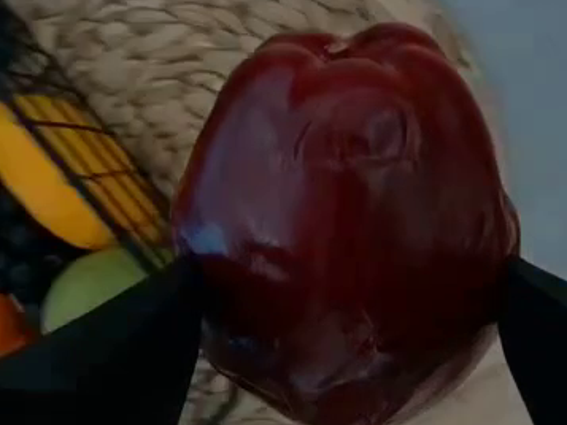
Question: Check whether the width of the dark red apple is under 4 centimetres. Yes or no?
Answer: No.

